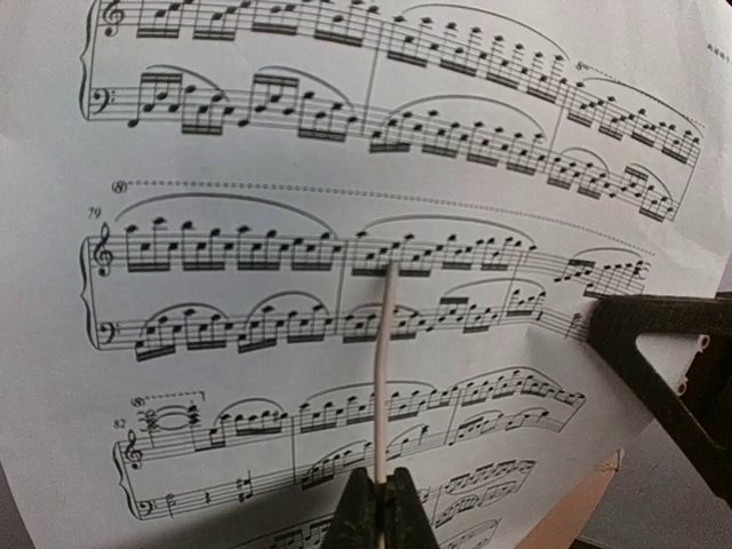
### how far to the page at (287, 229) from the fingertips
In centimetres, please. A rough figure will do. Write numbers in words.
seven centimetres

